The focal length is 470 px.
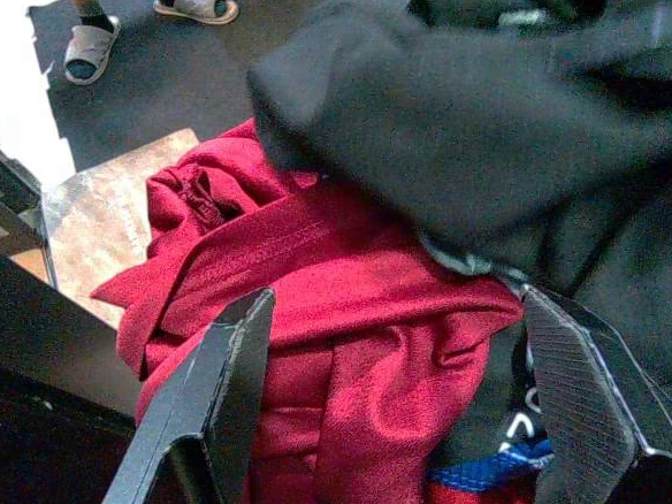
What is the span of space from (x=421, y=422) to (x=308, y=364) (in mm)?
36

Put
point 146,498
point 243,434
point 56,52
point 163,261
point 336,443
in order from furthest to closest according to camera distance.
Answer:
point 56,52 > point 163,261 > point 336,443 > point 243,434 > point 146,498

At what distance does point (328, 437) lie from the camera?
0.130 meters

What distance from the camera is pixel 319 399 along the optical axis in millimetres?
143

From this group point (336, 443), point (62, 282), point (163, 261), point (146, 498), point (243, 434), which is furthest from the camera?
point (62, 282)

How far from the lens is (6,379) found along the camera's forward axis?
0.220 meters

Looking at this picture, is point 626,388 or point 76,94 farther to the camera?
point 76,94

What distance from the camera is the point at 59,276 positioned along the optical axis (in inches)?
33.23

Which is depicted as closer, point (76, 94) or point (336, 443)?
point (336, 443)

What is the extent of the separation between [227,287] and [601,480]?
125mm

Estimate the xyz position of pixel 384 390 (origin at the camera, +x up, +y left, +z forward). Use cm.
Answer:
(-3.9, -1.4, 13.2)

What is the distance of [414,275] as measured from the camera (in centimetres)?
14.6

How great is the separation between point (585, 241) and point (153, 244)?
154mm

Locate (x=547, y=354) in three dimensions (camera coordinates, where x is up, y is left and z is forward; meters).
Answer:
(-0.022, -0.044, 0.098)

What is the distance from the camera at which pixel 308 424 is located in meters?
0.142

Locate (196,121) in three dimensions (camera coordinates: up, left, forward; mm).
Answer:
(266, 286, 952)

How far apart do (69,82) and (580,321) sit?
1180mm

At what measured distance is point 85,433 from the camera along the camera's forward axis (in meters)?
0.264

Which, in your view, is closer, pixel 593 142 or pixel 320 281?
pixel 593 142

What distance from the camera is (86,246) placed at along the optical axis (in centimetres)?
86.4

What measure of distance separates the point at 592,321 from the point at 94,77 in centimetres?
114.9

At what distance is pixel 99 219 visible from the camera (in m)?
0.884

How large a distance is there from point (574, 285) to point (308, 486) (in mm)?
97
